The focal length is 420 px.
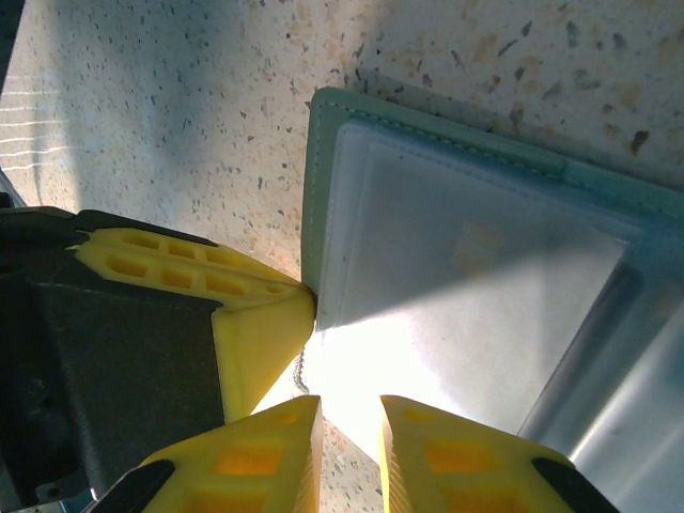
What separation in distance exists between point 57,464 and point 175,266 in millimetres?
55

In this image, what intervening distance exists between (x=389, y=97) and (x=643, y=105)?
0.160ft

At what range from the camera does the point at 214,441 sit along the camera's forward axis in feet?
0.227

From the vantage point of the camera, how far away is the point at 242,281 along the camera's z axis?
11.3 centimetres

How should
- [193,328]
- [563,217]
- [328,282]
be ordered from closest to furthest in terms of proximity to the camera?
[563,217], [193,328], [328,282]

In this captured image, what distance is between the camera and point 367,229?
0.326 feet

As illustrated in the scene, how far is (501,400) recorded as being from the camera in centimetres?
8.7

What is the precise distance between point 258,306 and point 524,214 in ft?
0.209

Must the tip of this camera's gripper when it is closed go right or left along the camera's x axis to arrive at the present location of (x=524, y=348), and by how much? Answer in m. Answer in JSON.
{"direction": "right", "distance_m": 0.033}

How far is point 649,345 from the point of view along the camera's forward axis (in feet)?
0.216

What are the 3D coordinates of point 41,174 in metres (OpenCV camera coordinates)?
(-0.251, -0.071, 0.343)

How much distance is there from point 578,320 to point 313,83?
83 millimetres

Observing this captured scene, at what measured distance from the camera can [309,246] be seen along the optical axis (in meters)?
0.121

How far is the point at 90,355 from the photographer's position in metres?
0.087

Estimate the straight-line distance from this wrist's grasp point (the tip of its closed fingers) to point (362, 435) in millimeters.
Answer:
40

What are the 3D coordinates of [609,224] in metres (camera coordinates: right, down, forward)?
(0.041, -0.006, 0.064)

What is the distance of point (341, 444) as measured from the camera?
15.5 centimetres

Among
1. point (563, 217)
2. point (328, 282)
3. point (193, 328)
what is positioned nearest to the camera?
point (563, 217)

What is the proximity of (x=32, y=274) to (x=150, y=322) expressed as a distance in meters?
0.025

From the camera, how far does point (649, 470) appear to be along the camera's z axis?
0.072 m

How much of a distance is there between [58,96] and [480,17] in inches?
10.68

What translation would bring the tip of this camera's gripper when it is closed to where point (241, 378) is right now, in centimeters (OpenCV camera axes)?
(-2.6, -0.6, 0.9)

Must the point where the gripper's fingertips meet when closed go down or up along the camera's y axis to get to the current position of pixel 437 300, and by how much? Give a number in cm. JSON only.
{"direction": "up", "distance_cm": 2.6}

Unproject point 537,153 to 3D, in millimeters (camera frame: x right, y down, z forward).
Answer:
(35, -19, 75)

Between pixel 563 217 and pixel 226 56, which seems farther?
pixel 226 56

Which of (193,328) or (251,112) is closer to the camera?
(193,328)

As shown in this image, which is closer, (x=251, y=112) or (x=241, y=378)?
(x=241, y=378)
